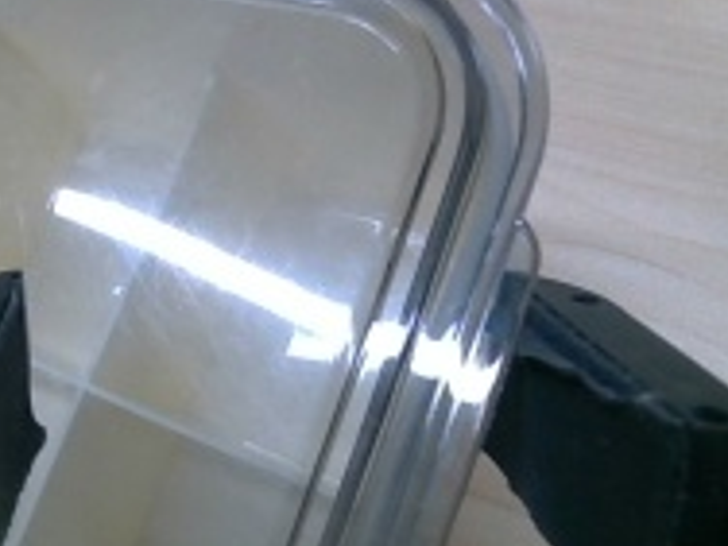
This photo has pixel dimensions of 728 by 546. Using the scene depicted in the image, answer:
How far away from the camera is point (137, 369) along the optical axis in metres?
0.15

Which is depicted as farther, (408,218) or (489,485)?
(489,485)

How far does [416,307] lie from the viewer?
0.10m

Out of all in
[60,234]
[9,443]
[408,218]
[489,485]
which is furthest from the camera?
[60,234]

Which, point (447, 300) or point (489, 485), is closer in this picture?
point (447, 300)

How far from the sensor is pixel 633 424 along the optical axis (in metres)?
0.08

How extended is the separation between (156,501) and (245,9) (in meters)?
0.11

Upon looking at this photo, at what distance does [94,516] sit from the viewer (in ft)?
0.53

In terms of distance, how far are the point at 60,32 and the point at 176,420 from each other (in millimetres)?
81

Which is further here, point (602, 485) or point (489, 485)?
point (489, 485)

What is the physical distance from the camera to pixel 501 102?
10.9 cm

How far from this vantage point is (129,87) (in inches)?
6.81

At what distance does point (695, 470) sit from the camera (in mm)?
75

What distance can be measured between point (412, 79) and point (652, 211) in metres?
0.08

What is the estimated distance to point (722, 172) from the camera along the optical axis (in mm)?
184

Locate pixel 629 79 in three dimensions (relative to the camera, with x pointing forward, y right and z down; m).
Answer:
(0.192, 0.054, -0.041)

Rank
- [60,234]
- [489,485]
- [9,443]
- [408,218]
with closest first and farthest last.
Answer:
[9,443], [408,218], [489,485], [60,234]

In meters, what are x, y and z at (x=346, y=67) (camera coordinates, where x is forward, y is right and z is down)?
(0.133, -0.003, -0.032)

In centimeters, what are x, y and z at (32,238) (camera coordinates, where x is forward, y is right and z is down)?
(19.5, -8.1, -0.9)

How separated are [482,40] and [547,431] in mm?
49

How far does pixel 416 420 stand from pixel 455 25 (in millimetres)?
50

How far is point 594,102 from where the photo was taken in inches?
7.57

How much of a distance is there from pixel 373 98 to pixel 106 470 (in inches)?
3.44
